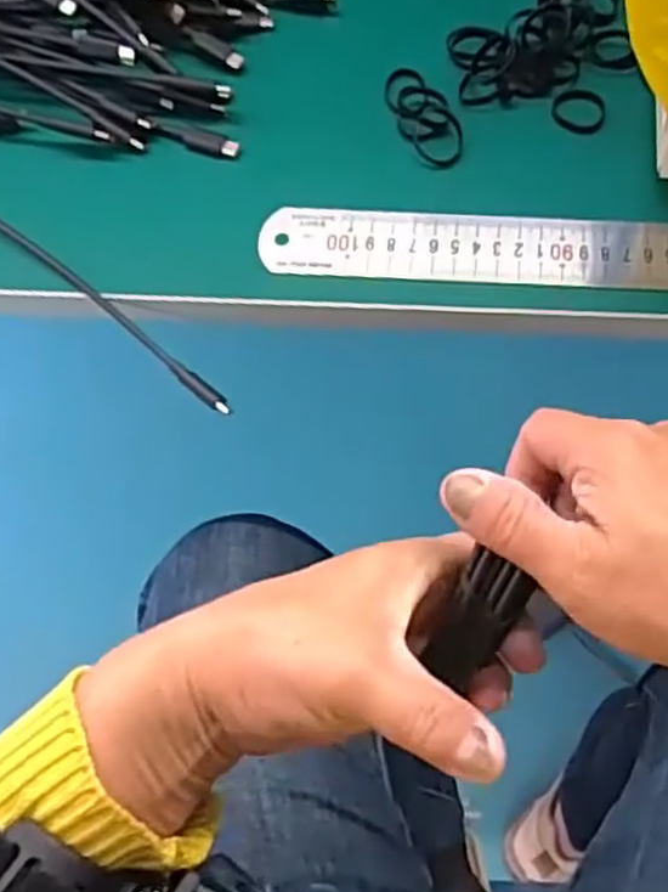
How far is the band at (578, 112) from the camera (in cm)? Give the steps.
Opposite edges: (550, 112), (606, 112)
True span ~ 2.8 cm
Span in the image = 606 - 550 = 56 px
Focal length ~ 880 px
Distance from the camera = focal length * true span / span in the image = 880 * 2.8 / 56 = 44.0 cm
